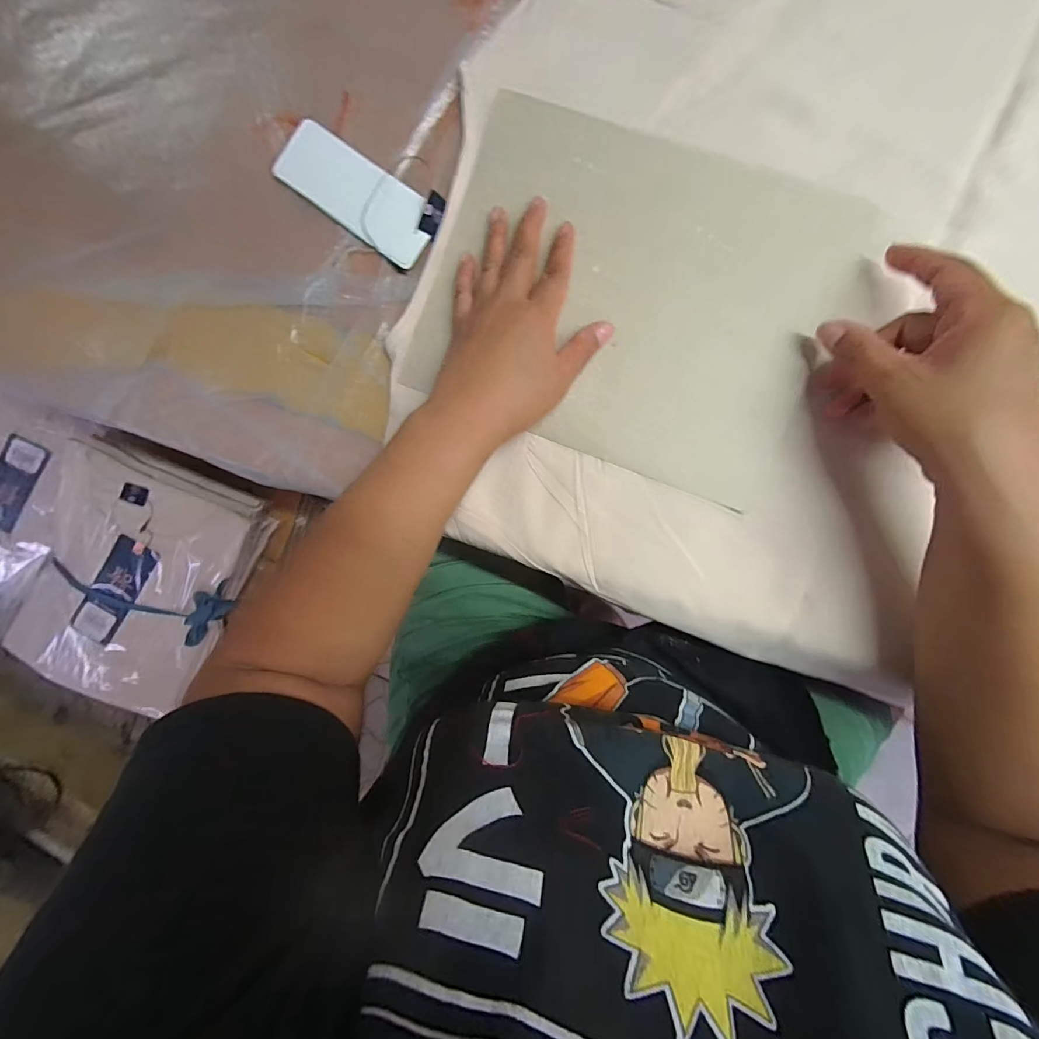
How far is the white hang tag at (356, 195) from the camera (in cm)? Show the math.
Endpoints: (284, 145), (428, 244)
Actual size: about 12.0 cm
Size in pixels = sqrt((428 - 284)^2 + (244 - 145)^2) = 175 px
Focal length: about 440 px
Distance = focal length * actual size / size in pixels = 440 * 12.0 / 175 = 30.2 cm
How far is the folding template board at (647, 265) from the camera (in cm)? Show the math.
Endpoints: (472, 175), (876, 319)
Actual size: about 28.1 cm
Size in pixels = sqrt((876 - 472)^2 + (319 - 175)^2) = 429 px
Distance = focal length * actual size / size in pixels = 440 * 28.1 / 429 = 28.8 cm
